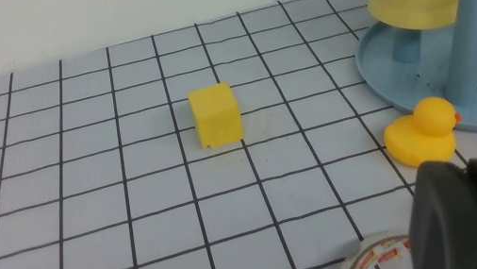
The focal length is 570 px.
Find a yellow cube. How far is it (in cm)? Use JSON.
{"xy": [215, 108], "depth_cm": 45.1}
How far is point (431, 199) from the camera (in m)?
0.102
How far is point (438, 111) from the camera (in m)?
0.399
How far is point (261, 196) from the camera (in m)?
0.416
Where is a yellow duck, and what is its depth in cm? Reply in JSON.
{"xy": [419, 138], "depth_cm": 40.6}
